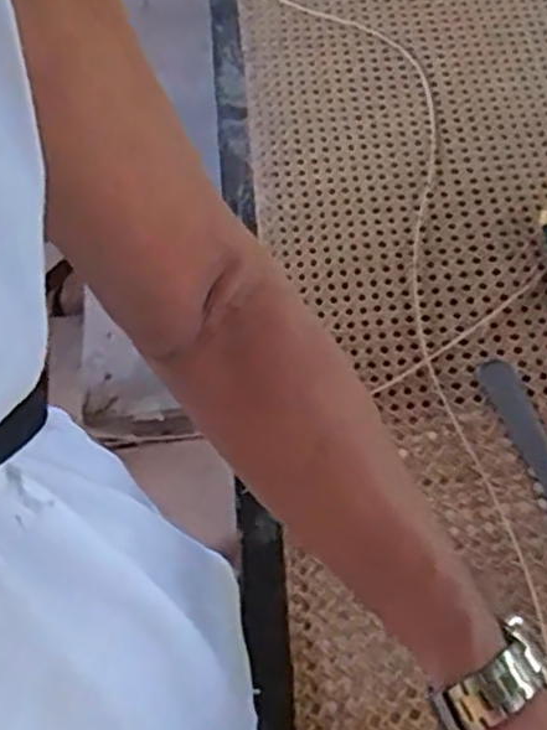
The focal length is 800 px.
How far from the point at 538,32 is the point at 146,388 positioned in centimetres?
52.7

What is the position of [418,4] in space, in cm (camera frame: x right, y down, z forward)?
(15.3, -37.7, 81.6)

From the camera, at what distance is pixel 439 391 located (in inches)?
23.75

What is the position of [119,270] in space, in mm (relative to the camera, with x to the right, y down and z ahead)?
(-61, -39, 336)

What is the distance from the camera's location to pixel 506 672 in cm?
35.6

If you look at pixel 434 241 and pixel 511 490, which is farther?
pixel 434 241

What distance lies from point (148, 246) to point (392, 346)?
13.13 inches

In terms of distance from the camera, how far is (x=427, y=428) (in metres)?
0.592

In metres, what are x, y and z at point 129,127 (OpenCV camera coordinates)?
(-0.045, -0.077, 0.266)

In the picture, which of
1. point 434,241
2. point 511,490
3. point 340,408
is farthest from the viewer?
point 434,241

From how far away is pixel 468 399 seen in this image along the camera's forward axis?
23.53 inches

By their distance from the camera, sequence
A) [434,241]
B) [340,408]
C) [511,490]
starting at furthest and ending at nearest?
[434,241] > [511,490] > [340,408]

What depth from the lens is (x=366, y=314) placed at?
64.3 centimetres

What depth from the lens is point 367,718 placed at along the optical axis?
0.502 m

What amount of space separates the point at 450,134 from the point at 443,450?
321 mm

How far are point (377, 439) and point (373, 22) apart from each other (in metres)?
0.583

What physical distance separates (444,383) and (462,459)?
6.3cm

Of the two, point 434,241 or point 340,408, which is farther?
point 434,241

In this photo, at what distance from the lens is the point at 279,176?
0.718 meters

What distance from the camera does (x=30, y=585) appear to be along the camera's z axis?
0.886 ft

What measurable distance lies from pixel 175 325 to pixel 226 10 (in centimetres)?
57.7

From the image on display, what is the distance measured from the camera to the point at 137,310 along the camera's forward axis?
0.361 metres
